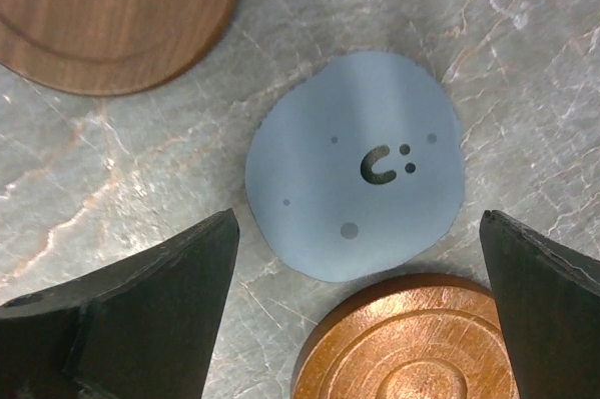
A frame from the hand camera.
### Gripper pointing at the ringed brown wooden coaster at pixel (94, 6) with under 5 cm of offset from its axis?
No

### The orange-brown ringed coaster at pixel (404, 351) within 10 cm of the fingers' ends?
Yes

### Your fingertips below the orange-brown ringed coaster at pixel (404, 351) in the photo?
No

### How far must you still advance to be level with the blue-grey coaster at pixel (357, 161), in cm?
2.1

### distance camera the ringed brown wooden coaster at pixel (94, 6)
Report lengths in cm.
13.4

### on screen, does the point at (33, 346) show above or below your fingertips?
Below

